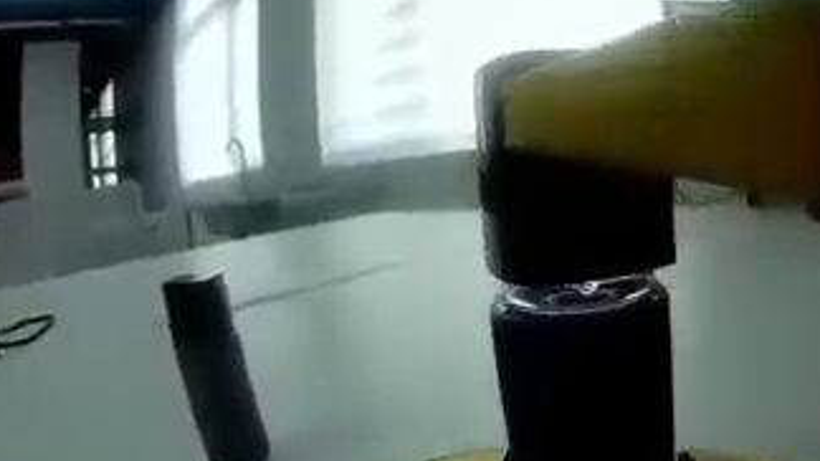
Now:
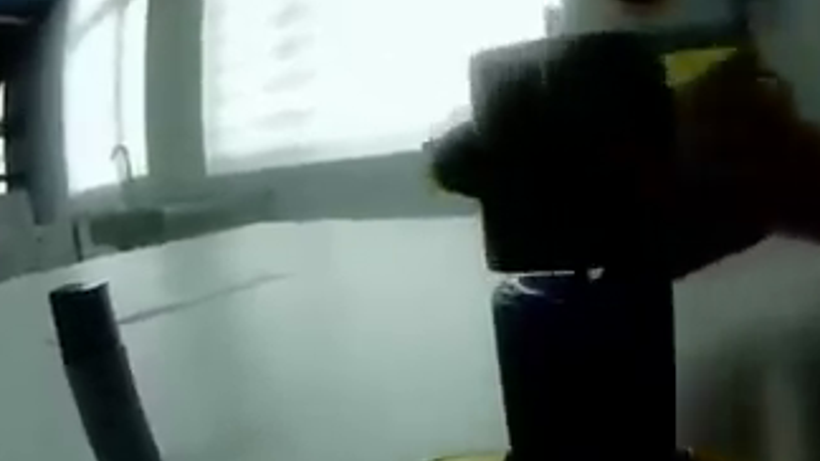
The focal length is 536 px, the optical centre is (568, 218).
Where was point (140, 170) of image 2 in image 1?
[255, 161]
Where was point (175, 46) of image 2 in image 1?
[289, 41]
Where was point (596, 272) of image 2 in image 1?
moved
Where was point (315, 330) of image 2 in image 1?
[433, 319]
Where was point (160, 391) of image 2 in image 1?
[273, 374]
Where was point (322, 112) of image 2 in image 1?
[440, 104]
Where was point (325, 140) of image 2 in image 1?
[443, 132]
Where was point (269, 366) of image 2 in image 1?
[386, 353]
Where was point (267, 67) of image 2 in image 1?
[381, 60]
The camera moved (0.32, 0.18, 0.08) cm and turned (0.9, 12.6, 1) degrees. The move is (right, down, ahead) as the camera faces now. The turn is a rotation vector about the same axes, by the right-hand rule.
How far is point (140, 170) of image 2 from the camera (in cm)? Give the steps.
Same point in image 1: (255, 161)
Lens distortion: too large to triangulate
Estimated depth: about 212.0 cm
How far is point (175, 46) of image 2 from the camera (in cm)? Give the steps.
Same point in image 1: (289, 41)
Lens distortion: too large to triangulate
Estimated depth: about 191.2 cm
